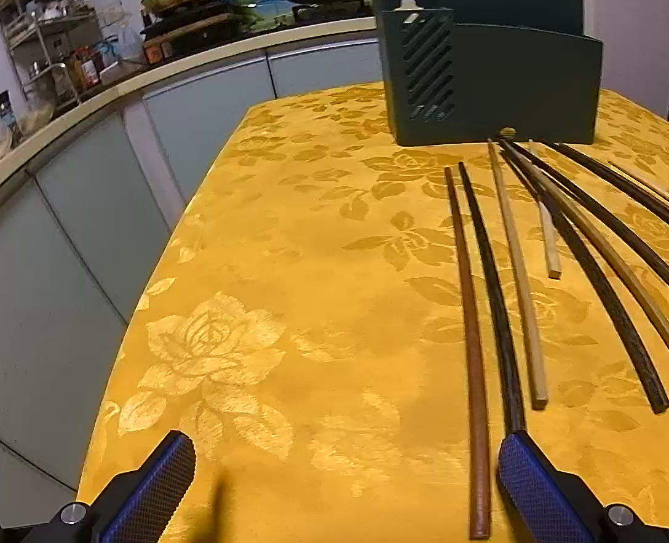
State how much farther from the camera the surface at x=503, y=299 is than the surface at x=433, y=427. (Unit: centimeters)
4.0 centimeters.

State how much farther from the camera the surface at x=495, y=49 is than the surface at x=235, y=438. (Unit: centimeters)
12.5 centimeters.

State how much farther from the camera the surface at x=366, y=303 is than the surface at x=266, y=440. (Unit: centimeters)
4.8 centimeters.

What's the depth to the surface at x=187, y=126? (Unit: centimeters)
98.3 centimeters.

